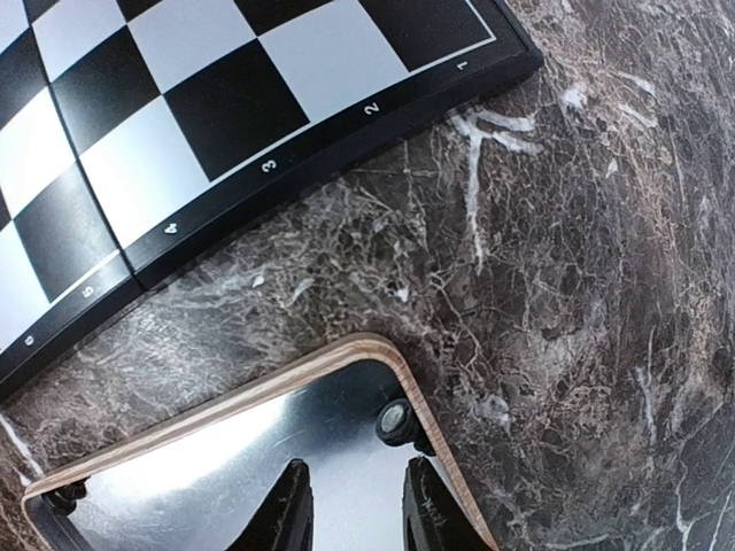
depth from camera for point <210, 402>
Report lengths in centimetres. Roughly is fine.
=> About 12 cm.
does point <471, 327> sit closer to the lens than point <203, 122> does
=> No.
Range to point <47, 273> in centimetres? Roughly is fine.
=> About 10 cm.
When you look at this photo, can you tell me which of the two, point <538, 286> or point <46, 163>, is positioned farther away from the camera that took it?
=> Point <538, 286>.
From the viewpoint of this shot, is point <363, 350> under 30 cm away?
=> Yes.
